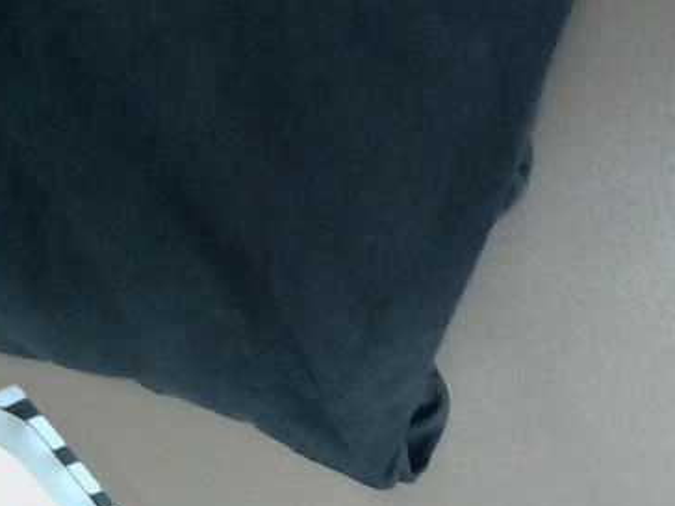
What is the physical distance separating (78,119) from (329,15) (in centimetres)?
6.4

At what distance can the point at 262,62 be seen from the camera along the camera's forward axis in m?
0.195

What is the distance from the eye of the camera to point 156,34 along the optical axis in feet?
0.642

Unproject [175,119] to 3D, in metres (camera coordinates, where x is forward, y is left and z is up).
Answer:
(0.202, 0.038, 0.032)

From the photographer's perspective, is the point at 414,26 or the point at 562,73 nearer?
the point at 414,26

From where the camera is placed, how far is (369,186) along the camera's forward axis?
0.201m

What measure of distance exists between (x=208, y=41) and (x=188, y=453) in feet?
0.390

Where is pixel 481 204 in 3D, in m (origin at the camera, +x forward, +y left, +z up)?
(0.208, -0.035, 0.012)

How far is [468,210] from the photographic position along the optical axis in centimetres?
20.8

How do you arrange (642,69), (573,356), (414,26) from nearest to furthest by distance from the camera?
(414,26)
(642,69)
(573,356)

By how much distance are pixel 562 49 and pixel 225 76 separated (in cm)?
8.2

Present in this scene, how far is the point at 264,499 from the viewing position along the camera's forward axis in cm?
25.4

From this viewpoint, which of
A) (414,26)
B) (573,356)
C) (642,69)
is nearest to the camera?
(414,26)

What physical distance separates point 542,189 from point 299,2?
0.263 ft

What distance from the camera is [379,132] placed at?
198 millimetres

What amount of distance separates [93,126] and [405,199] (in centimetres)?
7.6

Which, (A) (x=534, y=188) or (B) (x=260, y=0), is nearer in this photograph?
(B) (x=260, y=0)

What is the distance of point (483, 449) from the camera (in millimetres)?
256

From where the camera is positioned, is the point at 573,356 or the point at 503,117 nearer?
the point at 503,117

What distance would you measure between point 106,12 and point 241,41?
0.105 ft

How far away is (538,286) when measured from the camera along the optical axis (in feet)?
0.769

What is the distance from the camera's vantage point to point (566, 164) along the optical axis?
0.221 m

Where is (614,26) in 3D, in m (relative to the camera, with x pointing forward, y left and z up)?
(0.208, -0.066, 0.054)
